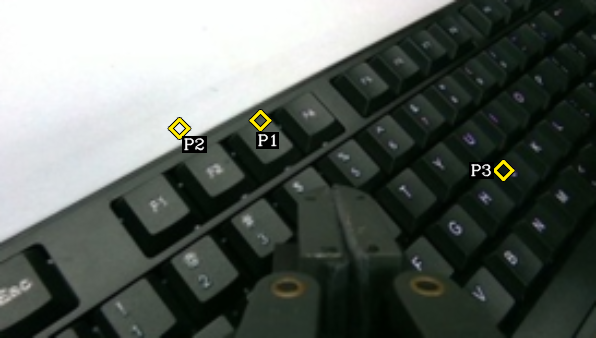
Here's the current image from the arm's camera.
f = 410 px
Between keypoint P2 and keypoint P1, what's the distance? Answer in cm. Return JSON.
{"value_cm": 3.6}
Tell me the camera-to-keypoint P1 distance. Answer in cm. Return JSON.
{"value_cm": 13.2}
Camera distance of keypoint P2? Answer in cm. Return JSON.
{"value_cm": 15.0}
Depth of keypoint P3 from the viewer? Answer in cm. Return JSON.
{"value_cm": 14.8}
